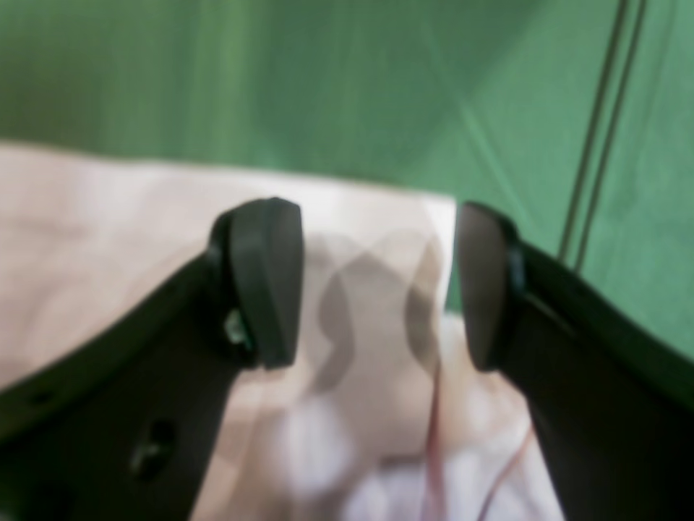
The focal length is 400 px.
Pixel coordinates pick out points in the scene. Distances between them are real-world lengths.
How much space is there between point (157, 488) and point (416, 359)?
86mm

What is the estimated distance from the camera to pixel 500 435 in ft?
0.429

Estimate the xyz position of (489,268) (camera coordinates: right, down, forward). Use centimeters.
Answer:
(3.3, 0.2, 8.9)

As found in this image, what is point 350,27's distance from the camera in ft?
0.443

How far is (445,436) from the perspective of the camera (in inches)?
5.27

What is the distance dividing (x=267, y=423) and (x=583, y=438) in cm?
10.7

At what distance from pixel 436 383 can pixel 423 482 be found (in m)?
0.035

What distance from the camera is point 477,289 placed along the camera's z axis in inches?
3.74

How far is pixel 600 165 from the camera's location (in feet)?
0.418

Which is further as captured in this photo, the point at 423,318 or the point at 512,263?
the point at 423,318

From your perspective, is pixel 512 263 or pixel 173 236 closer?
pixel 512 263

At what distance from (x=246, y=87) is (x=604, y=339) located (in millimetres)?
130

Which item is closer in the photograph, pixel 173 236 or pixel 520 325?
pixel 520 325

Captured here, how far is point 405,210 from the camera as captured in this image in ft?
0.439

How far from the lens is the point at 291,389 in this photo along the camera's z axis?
0.460 ft

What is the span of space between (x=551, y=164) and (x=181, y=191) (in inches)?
4.98

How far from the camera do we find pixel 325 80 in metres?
0.137

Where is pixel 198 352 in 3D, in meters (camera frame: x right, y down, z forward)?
(-0.030, 0.018, 0.082)

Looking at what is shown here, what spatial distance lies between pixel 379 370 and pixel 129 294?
0.297 feet

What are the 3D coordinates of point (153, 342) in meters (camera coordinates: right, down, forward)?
(-0.032, 0.014, 0.069)

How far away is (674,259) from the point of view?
4.95 inches
